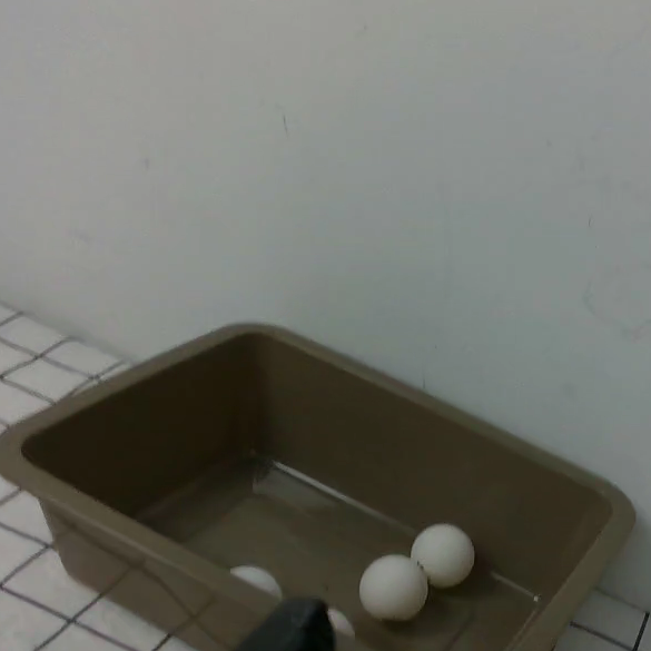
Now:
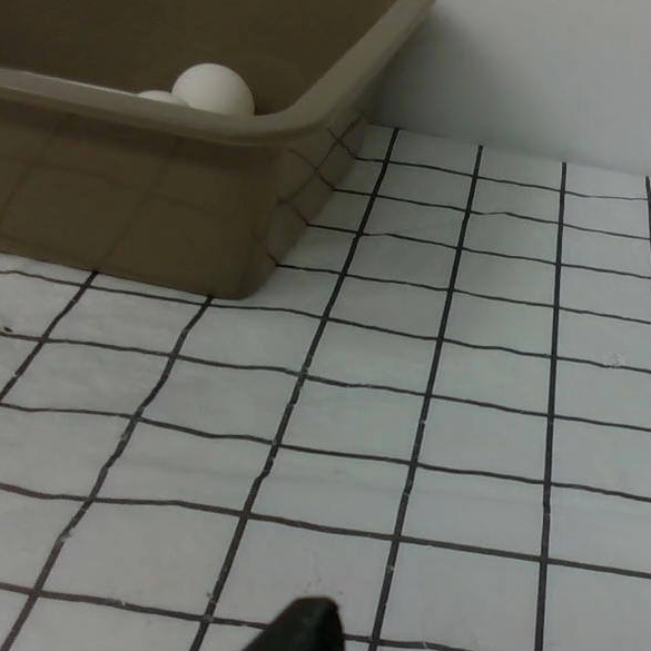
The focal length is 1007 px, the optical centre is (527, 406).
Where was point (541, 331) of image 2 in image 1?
out of view
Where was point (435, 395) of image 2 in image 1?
out of view
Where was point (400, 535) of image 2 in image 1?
out of view
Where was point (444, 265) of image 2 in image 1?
out of view
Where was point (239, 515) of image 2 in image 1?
out of view
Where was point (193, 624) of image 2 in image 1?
out of view
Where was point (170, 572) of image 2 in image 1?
out of view
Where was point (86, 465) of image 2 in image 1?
out of view
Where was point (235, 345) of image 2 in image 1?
out of view
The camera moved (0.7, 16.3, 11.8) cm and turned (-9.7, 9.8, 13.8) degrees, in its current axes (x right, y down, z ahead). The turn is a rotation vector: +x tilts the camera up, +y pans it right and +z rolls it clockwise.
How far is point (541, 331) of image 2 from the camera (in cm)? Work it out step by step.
Match in image 1: out of view, so can't triangulate
Depth ≈ 43.8 cm
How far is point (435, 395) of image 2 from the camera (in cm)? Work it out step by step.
Match in image 1: out of view, so can't triangulate
Depth ≈ 39.0 cm
